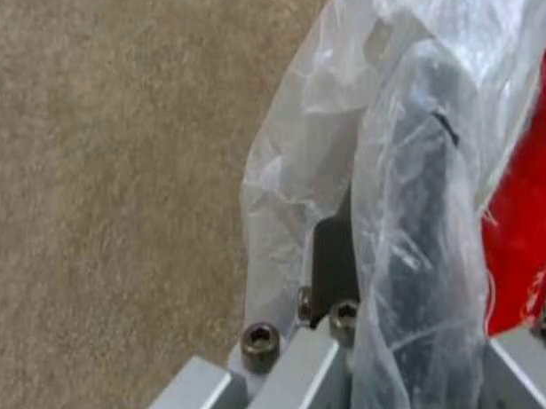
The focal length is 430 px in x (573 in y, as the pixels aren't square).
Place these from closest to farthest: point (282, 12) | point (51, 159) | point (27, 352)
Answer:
point (27, 352) < point (51, 159) < point (282, 12)

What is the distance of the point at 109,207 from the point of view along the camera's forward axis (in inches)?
13.74

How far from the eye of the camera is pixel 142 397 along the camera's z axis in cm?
31.8

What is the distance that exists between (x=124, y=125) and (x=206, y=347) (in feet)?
0.490

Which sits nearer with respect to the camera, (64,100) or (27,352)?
(27,352)

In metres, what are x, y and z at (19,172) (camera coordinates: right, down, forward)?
(-0.183, -0.017, 0.345)

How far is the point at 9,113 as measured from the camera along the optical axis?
1.164ft

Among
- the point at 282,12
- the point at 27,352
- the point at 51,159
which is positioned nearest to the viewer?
the point at 27,352

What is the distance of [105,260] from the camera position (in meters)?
0.338

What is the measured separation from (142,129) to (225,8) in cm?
11.7

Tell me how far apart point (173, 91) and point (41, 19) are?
0.111m

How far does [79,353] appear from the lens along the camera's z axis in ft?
1.047

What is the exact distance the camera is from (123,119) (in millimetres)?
369

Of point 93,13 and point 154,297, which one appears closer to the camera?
point 154,297

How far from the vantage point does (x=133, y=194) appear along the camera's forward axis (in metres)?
0.354

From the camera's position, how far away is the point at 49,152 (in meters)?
0.352

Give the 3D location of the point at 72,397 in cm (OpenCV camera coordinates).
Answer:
(-13.4, 9.9, 31.2)

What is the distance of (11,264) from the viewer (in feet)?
1.075

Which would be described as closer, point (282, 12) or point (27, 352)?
point (27, 352)

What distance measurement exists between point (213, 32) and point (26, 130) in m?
0.160

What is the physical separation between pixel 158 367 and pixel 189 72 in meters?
0.186

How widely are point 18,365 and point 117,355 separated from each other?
0.200 feet

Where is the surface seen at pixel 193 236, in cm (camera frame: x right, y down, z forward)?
(-6.1, 1.9, 35.4)
